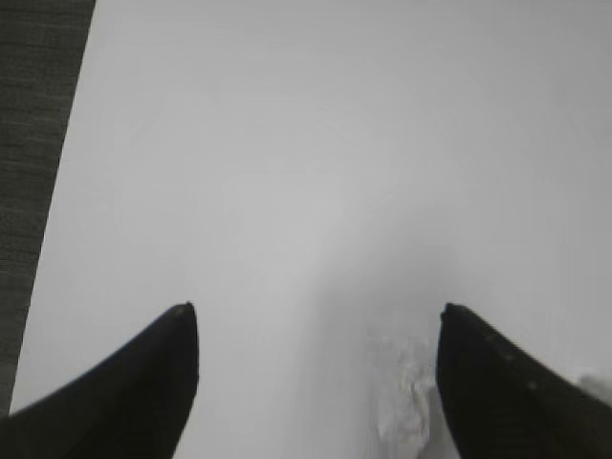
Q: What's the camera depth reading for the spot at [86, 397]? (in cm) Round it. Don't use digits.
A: eight centimetres
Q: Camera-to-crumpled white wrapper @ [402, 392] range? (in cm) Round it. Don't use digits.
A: thirty-six centimetres
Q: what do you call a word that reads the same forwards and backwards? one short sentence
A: it's called a palindrome.
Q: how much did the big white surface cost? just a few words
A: can't tell from the photo
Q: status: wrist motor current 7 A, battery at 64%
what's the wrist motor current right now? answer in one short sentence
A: the wrist motor current is 7 A.
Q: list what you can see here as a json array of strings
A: ["white surface", "dark grained surface", "two black gripper fingers", "crumpled whitish thing"]
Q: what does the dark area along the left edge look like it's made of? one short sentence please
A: it looks like dark wood or a wood-grain material.
